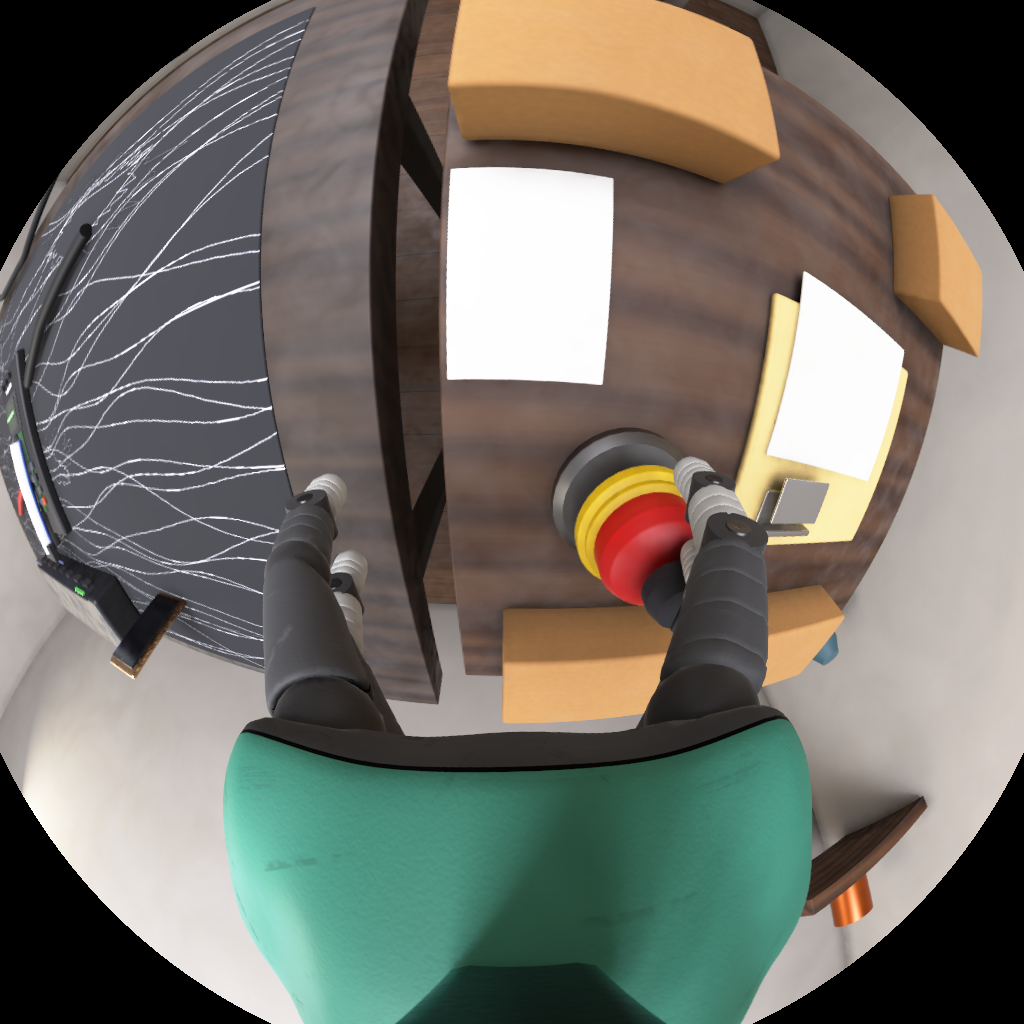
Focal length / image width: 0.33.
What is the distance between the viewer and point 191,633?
33.2cm

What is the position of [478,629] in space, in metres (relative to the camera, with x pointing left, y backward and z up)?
(0.030, -0.294, -0.106)

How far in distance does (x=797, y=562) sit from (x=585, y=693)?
0.846ft

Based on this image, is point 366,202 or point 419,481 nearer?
point 366,202

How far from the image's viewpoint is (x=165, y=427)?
0.179m

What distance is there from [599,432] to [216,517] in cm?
32.6

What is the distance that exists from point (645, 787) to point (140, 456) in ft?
1.392

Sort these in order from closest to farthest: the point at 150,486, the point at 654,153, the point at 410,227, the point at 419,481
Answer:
the point at 654,153 < the point at 150,486 < the point at 410,227 < the point at 419,481

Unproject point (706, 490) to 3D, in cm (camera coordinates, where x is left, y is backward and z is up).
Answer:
(-6.1, -9.5, 0.7)

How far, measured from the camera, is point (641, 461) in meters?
0.197

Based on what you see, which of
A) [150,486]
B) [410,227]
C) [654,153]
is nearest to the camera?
[654,153]

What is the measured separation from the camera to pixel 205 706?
71.8 centimetres

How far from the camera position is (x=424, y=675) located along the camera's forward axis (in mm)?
338

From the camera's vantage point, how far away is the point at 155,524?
0.230 meters

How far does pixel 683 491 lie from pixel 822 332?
19.9 centimetres

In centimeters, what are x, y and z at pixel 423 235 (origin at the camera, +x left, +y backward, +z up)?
(23.0, -66.0, 71.8)

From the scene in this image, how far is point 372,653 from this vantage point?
1.046ft

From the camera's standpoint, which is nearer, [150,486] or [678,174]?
[678,174]

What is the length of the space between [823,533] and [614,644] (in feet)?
0.801

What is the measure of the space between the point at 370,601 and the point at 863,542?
1.843 ft

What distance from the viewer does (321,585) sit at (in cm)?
6.6

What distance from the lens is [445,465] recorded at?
0.698 feet
